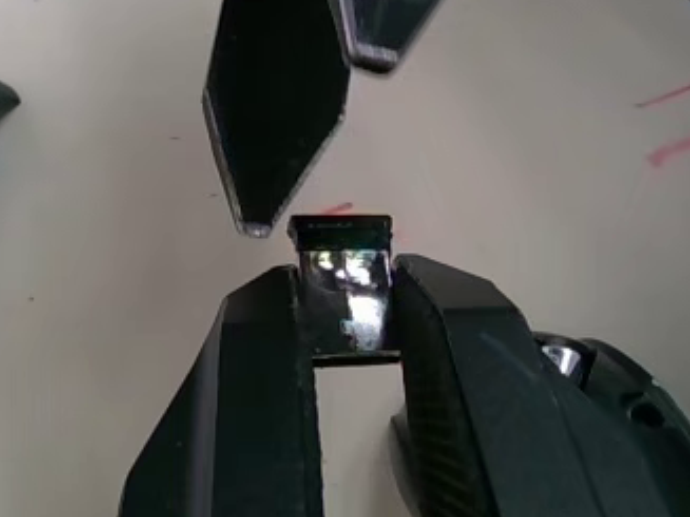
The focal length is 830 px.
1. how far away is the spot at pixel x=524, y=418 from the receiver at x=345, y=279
3.6 centimetres
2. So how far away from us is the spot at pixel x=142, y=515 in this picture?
6.5 centimetres
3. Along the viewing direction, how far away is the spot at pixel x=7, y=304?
25.7 centimetres
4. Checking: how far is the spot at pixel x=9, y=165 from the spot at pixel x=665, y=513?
28.0 centimetres
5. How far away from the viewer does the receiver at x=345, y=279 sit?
10.0 centimetres
